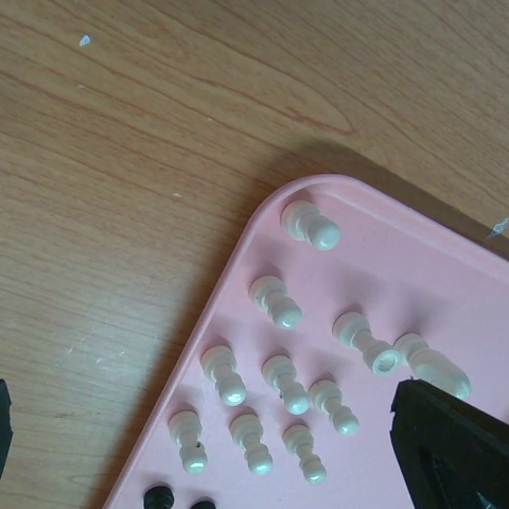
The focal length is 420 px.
remaining stroke from the fingertips to the plain pink rounded tray near (x=399, y=269) (millimetres): 104
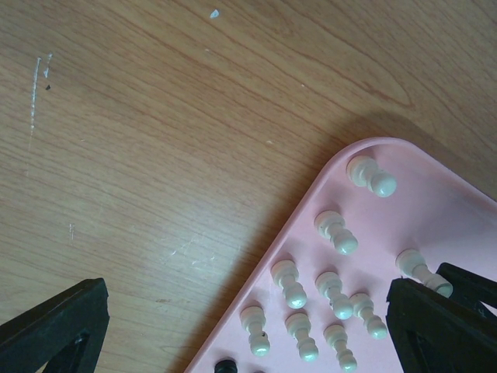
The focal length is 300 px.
remaining stroke from the fingertips to the pink tray near (x=437, y=214) (millimetres): 90
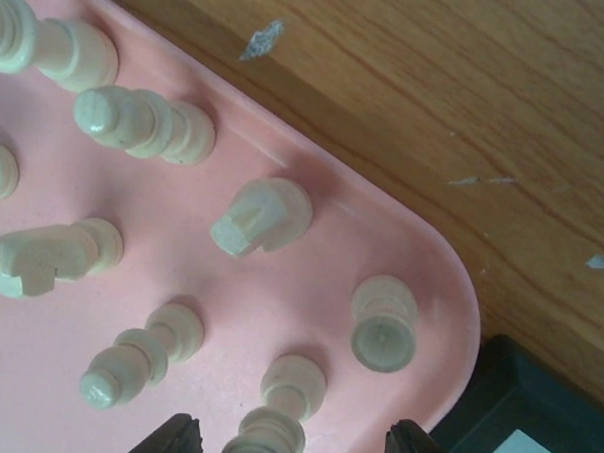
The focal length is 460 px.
remaining stroke from the fingertips to the plain pink rounded tray near (x=8, y=438) (millimetres): 48
